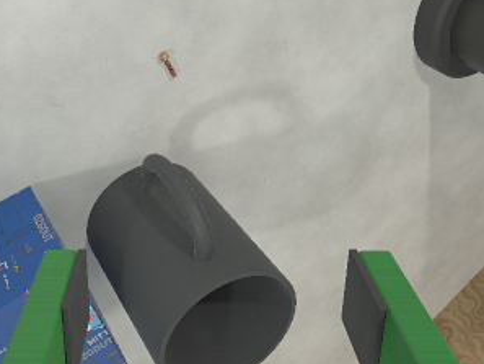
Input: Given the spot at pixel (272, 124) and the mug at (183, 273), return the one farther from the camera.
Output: The spot at pixel (272, 124)
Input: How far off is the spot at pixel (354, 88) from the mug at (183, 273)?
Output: 19.9 cm
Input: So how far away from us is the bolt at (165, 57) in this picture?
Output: 34.2 cm
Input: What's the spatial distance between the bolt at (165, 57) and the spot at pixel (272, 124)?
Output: 10.4 cm
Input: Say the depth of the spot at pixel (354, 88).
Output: 44.2 cm
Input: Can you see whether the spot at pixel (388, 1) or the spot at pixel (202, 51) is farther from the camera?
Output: The spot at pixel (388, 1)
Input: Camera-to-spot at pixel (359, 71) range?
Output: 43.5 cm
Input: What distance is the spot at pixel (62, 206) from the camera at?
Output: 36.6 cm
